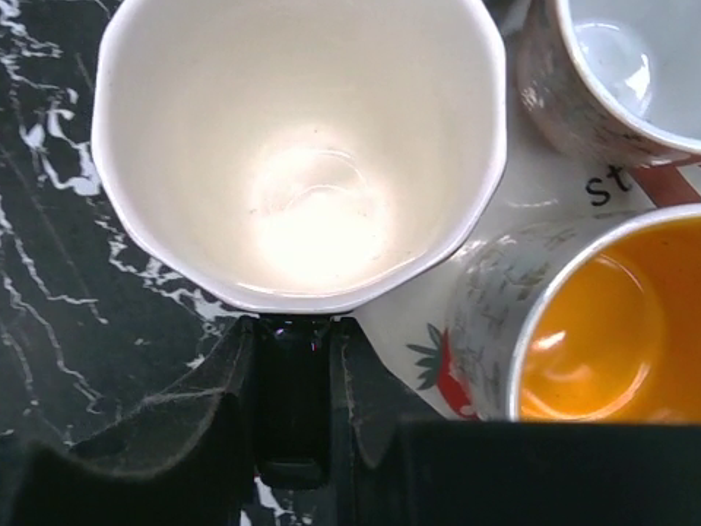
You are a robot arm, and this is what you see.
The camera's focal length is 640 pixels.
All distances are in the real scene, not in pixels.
Next, the distance between the spot at [454, 323] and the spot at [630, 25]. Tell me briefly.
Answer: Around 12.9 centimetres.
Which is farther away in this picture, the spot at [630, 25] or the spot at [244, 525]? Answer in a sentence.
Answer: The spot at [630, 25] lies farther out.
which of the spot at [230, 113] and the spot at [139, 366] does the camera see from farther away
Tell me briefly.
Answer: Looks like the spot at [139, 366].
Work out how far the spot at [324, 21] is from the camera's viewpoint. Tell me briefly.
Answer: Depth: 12.8 centimetres.
distance camera the spot at [454, 323]
Tell me briefly.
Answer: 24.1 centimetres.
How far is the spot at [59, 238] from where the picture was taken? Answer in a sentence.
Answer: The depth is 26.6 centimetres.
How far is the spot at [244, 525] to the spot at [139, 366]? Tell me briefly.
Answer: ~21.3 centimetres
